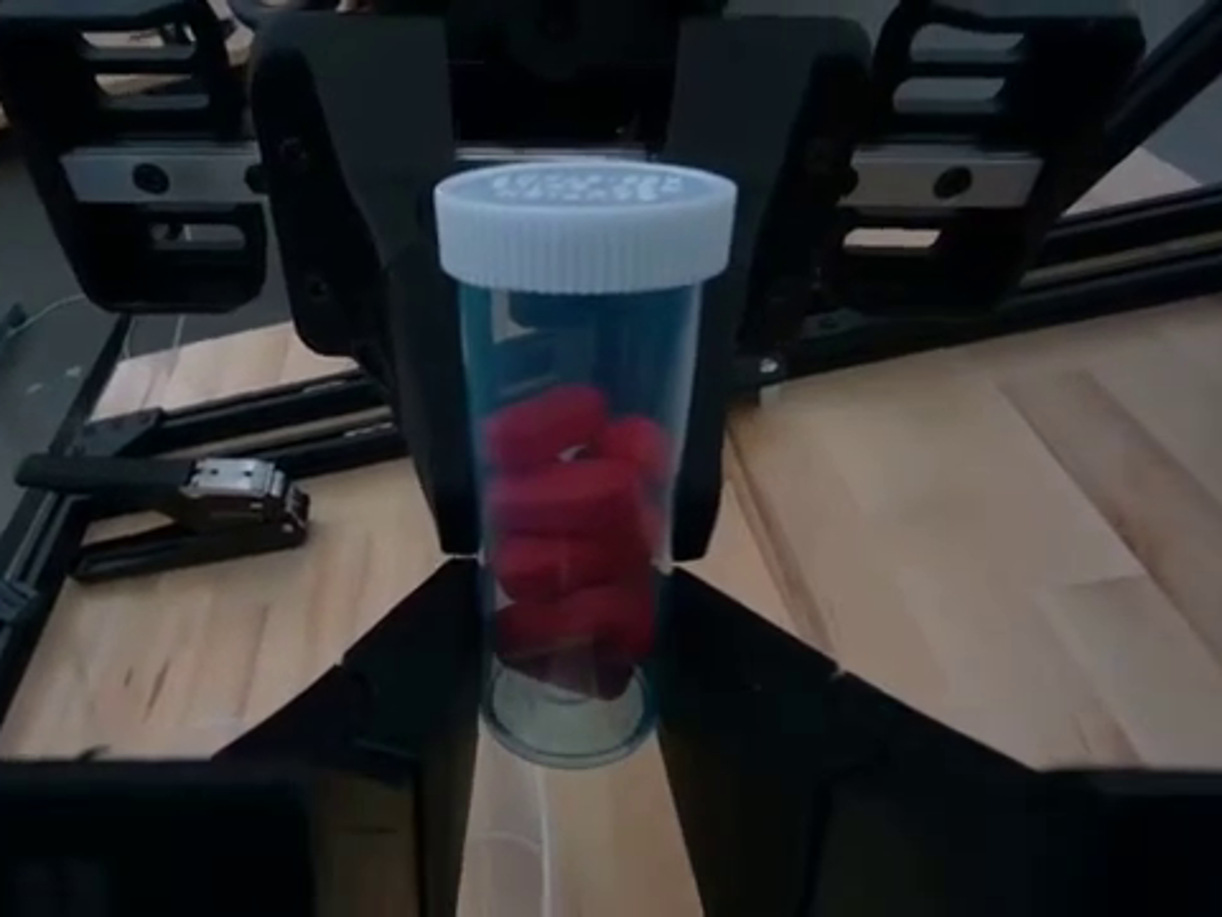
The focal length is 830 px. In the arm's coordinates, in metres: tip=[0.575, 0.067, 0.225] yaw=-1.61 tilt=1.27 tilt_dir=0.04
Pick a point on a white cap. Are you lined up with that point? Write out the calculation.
White cap: pixel (594, 225)
Going straight down, the gripper lands at: (578, 610)
Gap right in the image ≈ 0.011 m
Gap up in the image ≈ -0.009 m (measured in the arm's xy plane; from this camera angle, the point appears above the landing spot)
Image right, in the arm's axes = (cos(yaw), sin(yaw)) = (cos(-1.61), sin(-1.61)) = (-0.039, -0.999)
Image up, in the arm's axes = (-sin(yaw), cos(yaw)) = (0.999, -0.039)
Move = gap right × image right + gap up × image up = 0.011 × (-0.039, -0.999) + (-0.009) × (0.999, -0.039) = (-0.009, -0.011) m
Target = tip + move = (0.575, 0.067) + (-0.009, -0.011) = (0.566, 0.056) m
Length of the move = √((-0.009)² + (-0.011)²) = 0.014 m
Lined up (within 0.02 m)? 0.014 < 0.02, so yes
